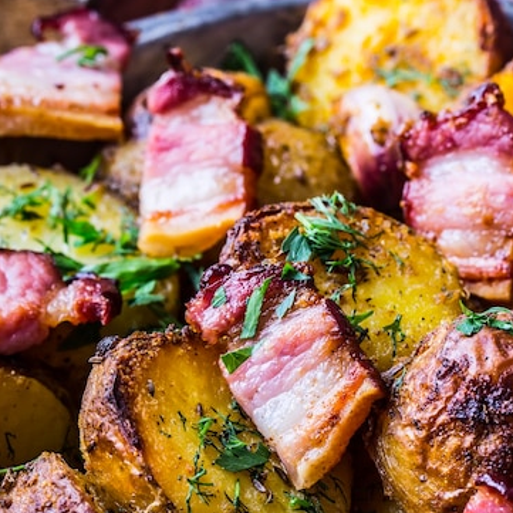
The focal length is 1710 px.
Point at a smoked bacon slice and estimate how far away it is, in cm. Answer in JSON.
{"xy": [289, 364], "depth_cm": 33.8}
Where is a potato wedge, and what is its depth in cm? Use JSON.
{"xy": [193, 462], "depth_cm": 33.4}
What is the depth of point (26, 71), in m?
0.45
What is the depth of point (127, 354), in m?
0.34
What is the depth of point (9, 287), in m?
0.37
